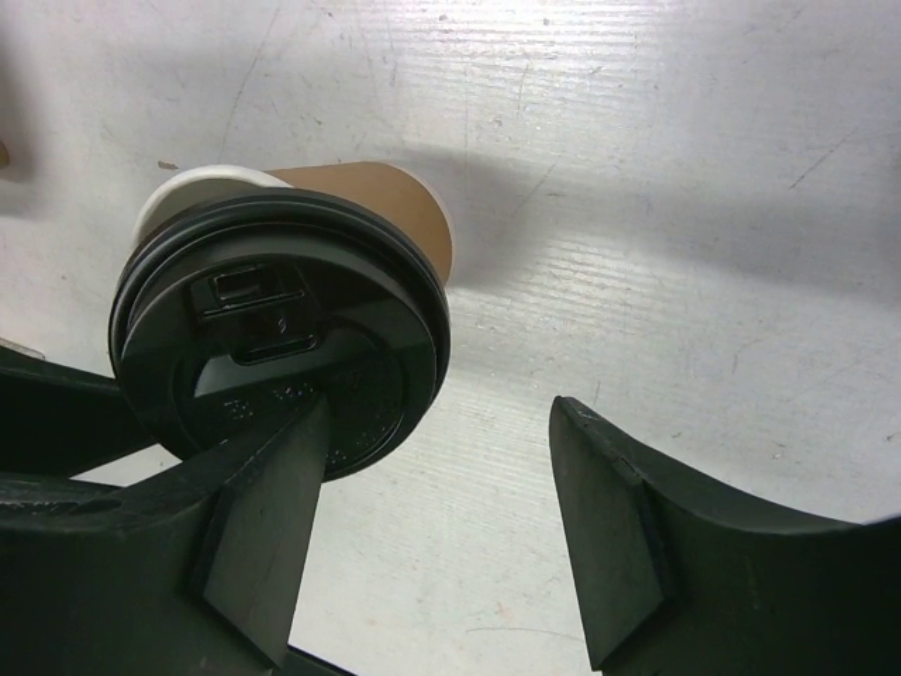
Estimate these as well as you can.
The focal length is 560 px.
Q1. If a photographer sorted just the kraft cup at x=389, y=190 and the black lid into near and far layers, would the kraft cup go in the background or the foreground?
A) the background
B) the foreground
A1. A

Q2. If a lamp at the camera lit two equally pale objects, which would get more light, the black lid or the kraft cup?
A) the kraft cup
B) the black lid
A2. B

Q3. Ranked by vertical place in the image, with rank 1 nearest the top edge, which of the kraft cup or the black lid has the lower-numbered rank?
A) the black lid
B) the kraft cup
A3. B

